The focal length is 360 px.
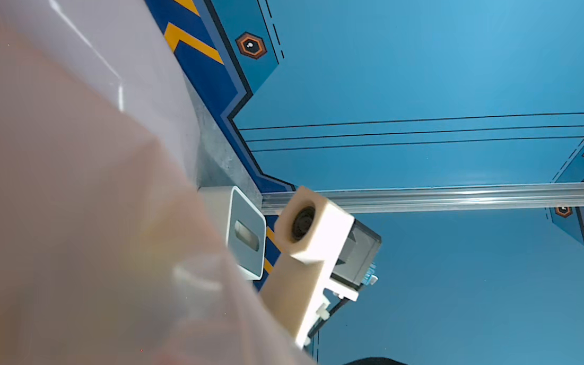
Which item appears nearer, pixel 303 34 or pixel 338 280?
pixel 338 280

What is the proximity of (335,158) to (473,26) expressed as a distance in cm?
39.7

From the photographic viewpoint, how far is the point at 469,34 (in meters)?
0.521

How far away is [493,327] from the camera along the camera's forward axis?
72.3 centimetres

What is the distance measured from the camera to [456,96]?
622 mm

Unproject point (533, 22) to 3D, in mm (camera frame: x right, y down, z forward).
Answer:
(351, -218, 487)

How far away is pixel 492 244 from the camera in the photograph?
0.810 m

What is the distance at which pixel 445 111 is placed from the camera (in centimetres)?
65.9

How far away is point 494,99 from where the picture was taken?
2.018 ft

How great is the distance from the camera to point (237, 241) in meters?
0.627

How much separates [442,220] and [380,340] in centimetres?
33.0

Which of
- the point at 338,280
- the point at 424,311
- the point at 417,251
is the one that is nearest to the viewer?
the point at 338,280

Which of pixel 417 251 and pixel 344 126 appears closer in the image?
pixel 344 126

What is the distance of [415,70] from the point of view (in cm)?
59.0

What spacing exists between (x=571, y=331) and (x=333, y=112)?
70.0 cm

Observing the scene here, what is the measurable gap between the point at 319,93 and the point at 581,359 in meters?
0.772

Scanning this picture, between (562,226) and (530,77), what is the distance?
0.446 metres

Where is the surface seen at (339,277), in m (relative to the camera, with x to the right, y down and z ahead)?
(0.025, 0.046, 0.178)

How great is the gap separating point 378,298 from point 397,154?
32.8 centimetres

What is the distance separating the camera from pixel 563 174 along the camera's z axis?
0.768 metres

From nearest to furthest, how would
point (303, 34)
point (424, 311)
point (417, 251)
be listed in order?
point (303, 34), point (424, 311), point (417, 251)

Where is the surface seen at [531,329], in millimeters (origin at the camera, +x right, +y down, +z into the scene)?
(548, 313, 699)

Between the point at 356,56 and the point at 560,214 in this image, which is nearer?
the point at 356,56
